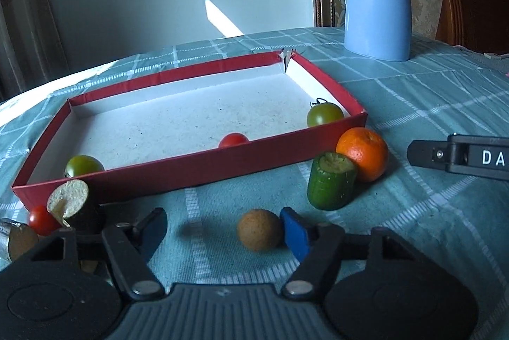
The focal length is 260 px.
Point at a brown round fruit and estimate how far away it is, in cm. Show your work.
Location: (259, 229)
Edge pixels: (260, 208), (260, 252)
Span in pixels = 252 - 208 = 44 px
Physical span ≈ 2.5 cm
Depth = focal length × physical span / span in pixels = 260 × 2.5 / 44 = 14.8 cm
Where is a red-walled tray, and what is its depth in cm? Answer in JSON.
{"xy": [196, 169], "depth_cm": 18.4}
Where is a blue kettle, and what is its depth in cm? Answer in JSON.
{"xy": [378, 0], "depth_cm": 34.7}
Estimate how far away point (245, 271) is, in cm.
13.6
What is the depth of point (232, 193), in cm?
18.7
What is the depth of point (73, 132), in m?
0.29
